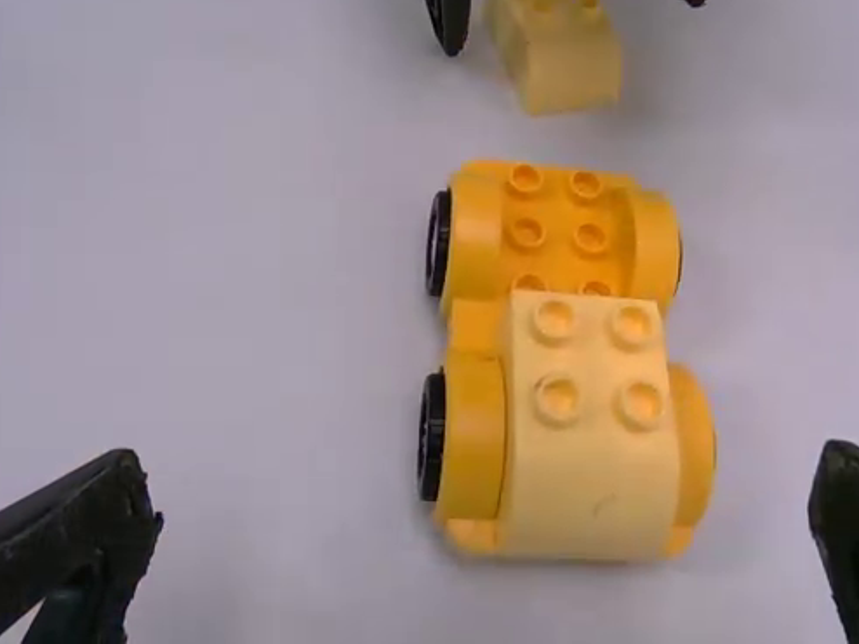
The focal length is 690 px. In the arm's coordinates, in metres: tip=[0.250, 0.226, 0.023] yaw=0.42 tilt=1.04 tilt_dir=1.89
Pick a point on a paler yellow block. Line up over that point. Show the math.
Paler yellow block: pixel (588, 477)
Where the gripper would land: (441, 542)
Gap right in the image ≈ 0.025 m
Gap up in the image ≈ 0.009 m
Image right, in the arm's axes = (cos(yaw), sin(yaw)) = (cos(0.42), sin(0.42)) = (0.913, 0.408)
Image up, in the arm's axes = (-sin(yaw), cos(yaw)) = (-0.408, 0.913)
Move = gap right * image right + gap up * image up = 0.025 * (0.913, 0.408) + 0.009 * (-0.408, 0.913) = (0.019, 0.018) m
Target = tip + move = (0.250, 0.226) + (0.019, 0.018) = (0.269, 0.244) m
Distance to move = sqrt(0.019^2 + 0.018^2) = 0.026 m
Lined up already (within 0.02 m)? 0.026 >= 0.02, so no
